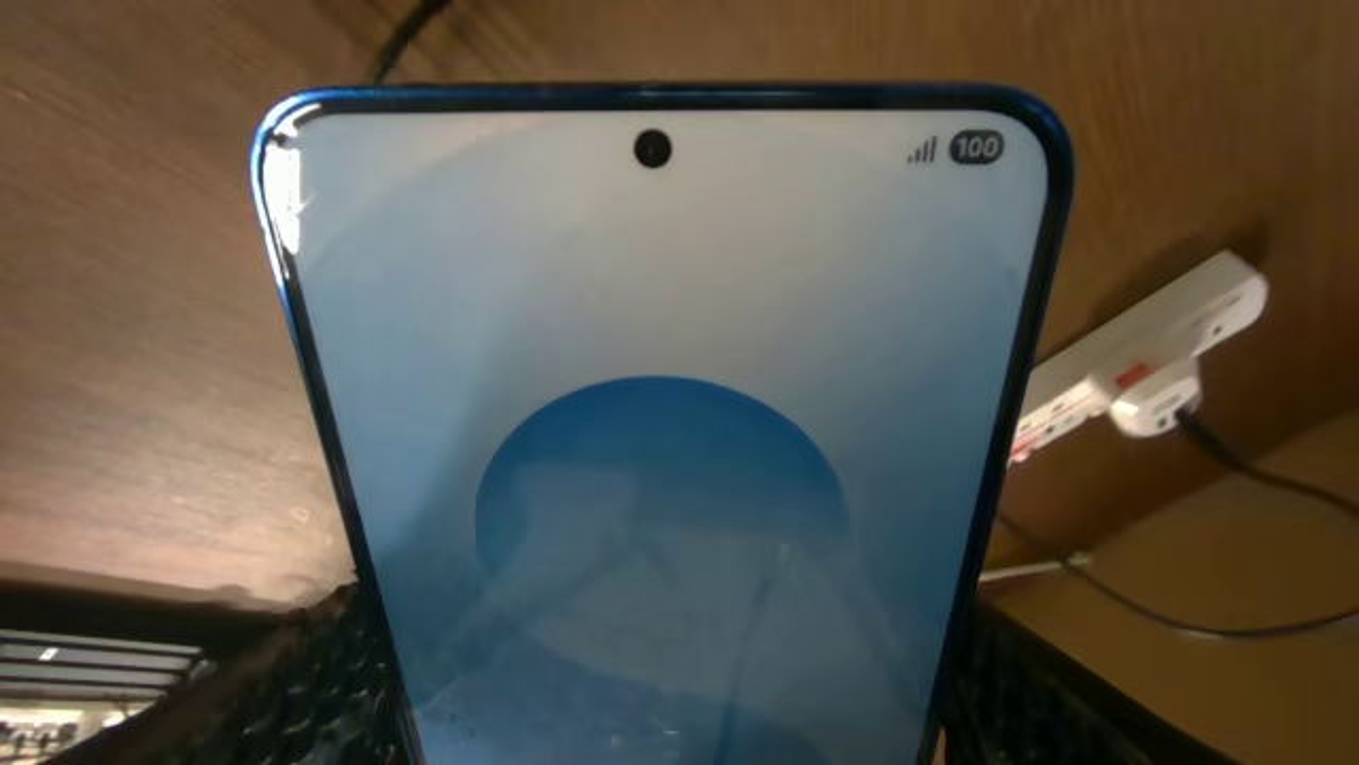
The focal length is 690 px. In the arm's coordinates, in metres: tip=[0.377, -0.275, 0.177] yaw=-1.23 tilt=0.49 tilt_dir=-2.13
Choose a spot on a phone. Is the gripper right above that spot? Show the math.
Phone: at (663, 300)
Where the gripper would land: (673, 628)
Offset right in the picture ≈ 0.003 m
Offset up in the picture ≈ 0.049 m
Picture right, in the arm's axes = (cos(yaw), sin(yaw)) = (cos(-1.23), sin(-1.23)) = (0.334, -0.942)
Picture up, in the arm's axes = (-sin(yaw), cos(yaw)) = (0.942, 0.334)
Move = offset right * picture right + offset up * picture up = 0.003 * (0.334, -0.942) + 0.049 * (0.942, 0.334) = (0.047, 0.014) m
New position = tip + move = (0.377, -0.275) + (0.047, 0.014) = (0.424, -0.261) m
Length of the move = sqrt(0.047^2 + 0.014^2) = 0.049 m
Lined up (within 0.02 m)? 0.049 >= 0.02, so no
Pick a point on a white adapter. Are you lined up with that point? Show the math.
White adapter: at (1126, 372)
Where the gripper would land: (673, 628)
Offset right in the picture ≈ 0.314 m
Offset up in the picture ≈ -0.190 m (measured in the arm's xy plane; from this camera angle, the point appears above the landing spot)
Picture right, in the arm's axes = (cos(yaw), sin(yaw)) = (cos(-1.23), sin(-1.23)) = (0.334, -0.942)
Picture up, in the arm's axes = (-sin(yaw), cos(yaw)) = (0.942, 0.334)
Move = offset right * picture right + offset up * picture up = 0.314 * (0.334, -0.942) + (-0.190) * (0.942, 0.334) = (-0.074, -0.359) m
New position = tip + move = (0.377, -0.275) + (-0.074, -0.359) = (0.303, -0.634) m
Length of the move = sqrt((-0.074)^2 + (-0.359)^2) = 0.367 m
Lined up (within 0.02 m)? 0.367 >= 0.02, so no
